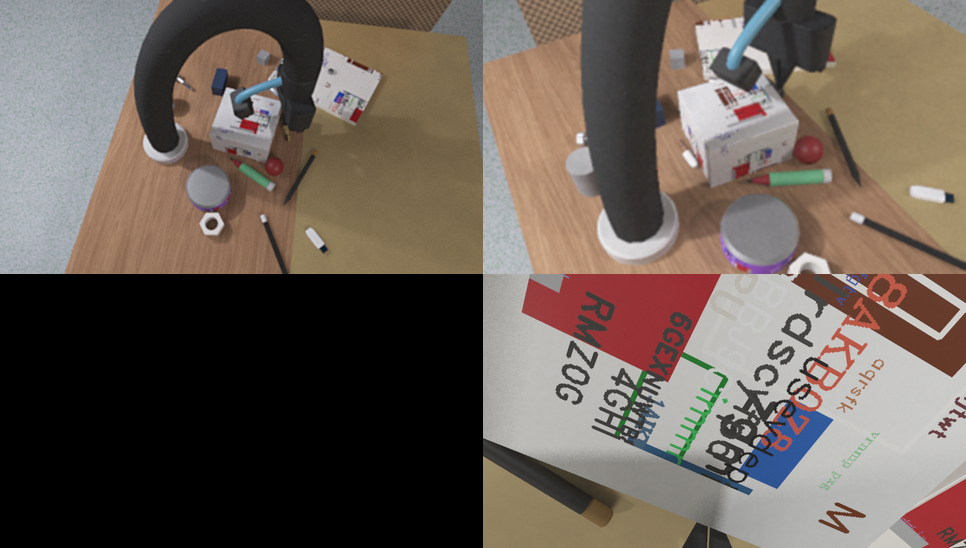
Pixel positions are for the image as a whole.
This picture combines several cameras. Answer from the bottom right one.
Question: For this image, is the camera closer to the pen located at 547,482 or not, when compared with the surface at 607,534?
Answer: yes

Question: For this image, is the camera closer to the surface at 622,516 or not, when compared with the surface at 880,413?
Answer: no

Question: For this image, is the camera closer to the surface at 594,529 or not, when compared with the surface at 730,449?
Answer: no

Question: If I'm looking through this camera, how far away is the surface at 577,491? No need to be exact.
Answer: Somewhere near 0.16 m.

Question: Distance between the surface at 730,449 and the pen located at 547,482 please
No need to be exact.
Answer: Close to 0.13 m.

